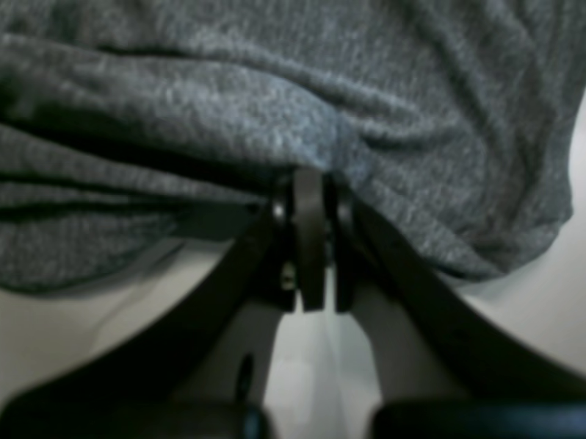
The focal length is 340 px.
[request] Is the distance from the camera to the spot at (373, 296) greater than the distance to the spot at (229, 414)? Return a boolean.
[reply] true
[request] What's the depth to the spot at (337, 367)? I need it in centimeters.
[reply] approximately 16.9 cm
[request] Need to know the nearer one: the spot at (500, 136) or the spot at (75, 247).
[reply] the spot at (75, 247)
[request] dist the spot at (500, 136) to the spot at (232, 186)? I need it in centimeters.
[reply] approximately 14.2 cm
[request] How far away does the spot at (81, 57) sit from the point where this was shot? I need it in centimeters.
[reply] approximately 12.4 cm
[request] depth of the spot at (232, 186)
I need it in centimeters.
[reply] approximately 13.4 cm
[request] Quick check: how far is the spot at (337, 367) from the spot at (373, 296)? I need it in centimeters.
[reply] approximately 10.8 cm
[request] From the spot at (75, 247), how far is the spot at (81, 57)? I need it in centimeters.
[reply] approximately 6.9 cm
